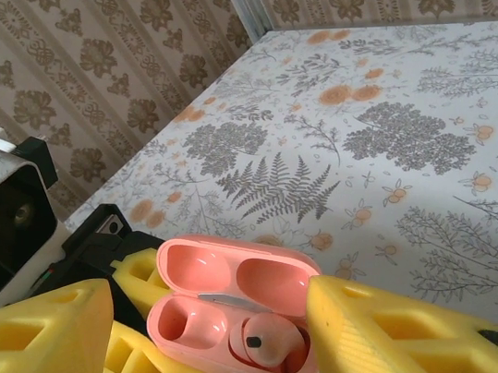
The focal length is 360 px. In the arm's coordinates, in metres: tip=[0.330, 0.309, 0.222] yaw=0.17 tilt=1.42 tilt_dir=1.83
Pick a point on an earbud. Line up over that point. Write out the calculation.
Earbud: at (264, 339)
Going straight down, the gripper lands at: (254, 342)
Gap right in the image: about 0.002 m
Gap up in the image: about 0.001 m
Image right, in the arm's axes = (cos(yaw), sin(yaw)) = (cos(0.17), sin(0.17)) = (0.986, 0.169)
Image up, in the arm's axes = (-sin(yaw), cos(yaw)) = (-0.169, 0.986)
Move = gap right * image right + gap up * image up = 0.002 * (0.986, 0.169) + 0.001 * (-0.169, 0.986) = (0.002, 0.001) m
Goal = tip + move = (0.330, 0.309) + (0.002, 0.001) = (0.332, 0.310) m
Length of the move = sqrt(0.002^2 + 0.001^2) = 0.002 m
Lined up before moving (within 0.02 m)? 0.002 < 0.02, so yes
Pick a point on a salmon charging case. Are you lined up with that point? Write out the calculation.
Salmon charging case: at (224, 281)
Going straight down, the gripper lands at: (254, 342)
Gap right in the image: about -0.007 m
Gap up in the image: about 0.020 m
Image right, in the arm's axes = (cos(yaw), sin(yaw)) = (cos(0.17), sin(0.17)) = (0.986, 0.169)
Image up, in the arm's axes = (-sin(yaw), cos(yaw)) = (-0.169, 0.986)
Move = gap right * image right + gap up * image up = -0.007 * (0.986, 0.169) + 0.020 * (-0.169, 0.986) = (-0.010, 0.019) m
Goal = tip + move = (0.330, 0.309) + (-0.010, 0.019) = (0.320, 0.328) m
Length of the move = sqrt((-0.010)^2 + 0.019^2) = 0.021 m
Lined up (within 0.02 m)? 0.021 >= 0.02, so no
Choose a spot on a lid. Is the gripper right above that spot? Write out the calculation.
Lid: at (261, 274)
Going straight down, the gripper lands at: (254, 342)
Gap right in the image: about 0.006 m
Gap up in the image: about 0.019 m
Image right, in the arm's axes = (cos(yaw), sin(yaw)) = (cos(0.17), sin(0.17)) = (0.986, 0.169)
Image up, in the arm's axes = (-sin(yaw), cos(yaw)) = (-0.169, 0.986)
Move = gap right * image right + gap up * image up = 0.006 * (0.986, 0.169) + 0.019 * (-0.169, 0.986) = (0.003, 0.020) m
Goal = tip + move = (0.330, 0.309) + (0.003, 0.020) = (0.333, 0.329) m
Length of the move = sqrt(0.003^2 + 0.020^2) = 0.02022 m
Lined up (within 0.02 m)? 0.02022 >= 0.02, so no
